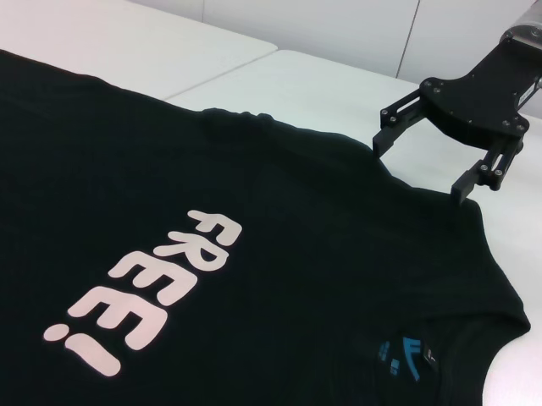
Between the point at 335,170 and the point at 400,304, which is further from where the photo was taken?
the point at 335,170

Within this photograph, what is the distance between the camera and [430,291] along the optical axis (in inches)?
14.41

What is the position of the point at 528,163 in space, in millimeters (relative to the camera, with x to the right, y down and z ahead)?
(308, -49, 609)

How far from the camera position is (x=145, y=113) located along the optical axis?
0.545 m

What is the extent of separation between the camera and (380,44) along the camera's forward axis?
2.748 ft

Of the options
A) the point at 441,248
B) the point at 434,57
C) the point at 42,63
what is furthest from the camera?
the point at 434,57

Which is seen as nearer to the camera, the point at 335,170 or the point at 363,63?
the point at 335,170

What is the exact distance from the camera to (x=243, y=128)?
1.801ft

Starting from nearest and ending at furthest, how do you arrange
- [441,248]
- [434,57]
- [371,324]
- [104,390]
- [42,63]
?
[104,390] < [371,324] < [441,248] < [42,63] < [434,57]

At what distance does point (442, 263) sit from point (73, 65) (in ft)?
1.587

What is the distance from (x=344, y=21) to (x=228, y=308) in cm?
65.1

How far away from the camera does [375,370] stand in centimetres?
29.6

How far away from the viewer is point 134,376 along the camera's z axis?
0.266 m

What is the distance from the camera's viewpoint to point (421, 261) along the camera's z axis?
0.396 metres

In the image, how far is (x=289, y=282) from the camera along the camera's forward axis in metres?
0.351

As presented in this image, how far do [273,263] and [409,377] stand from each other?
0.118 metres

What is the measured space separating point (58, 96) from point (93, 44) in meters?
0.197

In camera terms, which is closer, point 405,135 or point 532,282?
point 532,282

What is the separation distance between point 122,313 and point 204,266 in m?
0.068

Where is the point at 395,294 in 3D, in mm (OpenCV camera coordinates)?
(90, 61, 357)

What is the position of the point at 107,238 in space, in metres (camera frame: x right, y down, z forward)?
(-0.109, 0.022, 0.360)

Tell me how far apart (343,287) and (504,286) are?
12.5 cm

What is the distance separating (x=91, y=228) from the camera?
14.40 inches
